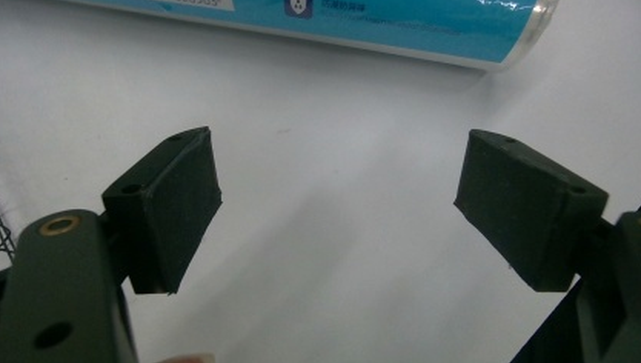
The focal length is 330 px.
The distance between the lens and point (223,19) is 6.2 in.
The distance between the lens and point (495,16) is 5.2 in.
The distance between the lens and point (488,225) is 3.7 in.
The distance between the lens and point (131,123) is 6.1 in.
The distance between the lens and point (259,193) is 5.7 in.
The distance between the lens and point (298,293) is 5.1 in.
